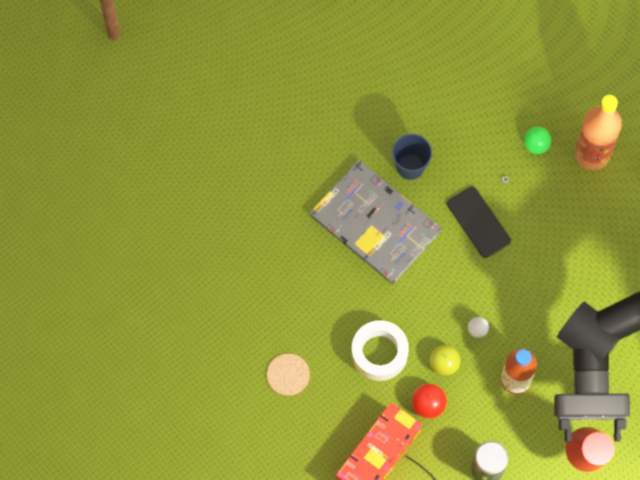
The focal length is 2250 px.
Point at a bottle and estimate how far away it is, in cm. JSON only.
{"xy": [518, 371], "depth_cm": 449.3}
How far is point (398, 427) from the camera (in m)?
4.544
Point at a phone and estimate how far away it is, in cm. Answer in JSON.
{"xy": [478, 222], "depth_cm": 473.5}
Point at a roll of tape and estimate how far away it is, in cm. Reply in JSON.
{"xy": [385, 332], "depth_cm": 463.6}
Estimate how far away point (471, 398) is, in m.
4.630
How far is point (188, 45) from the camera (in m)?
4.865
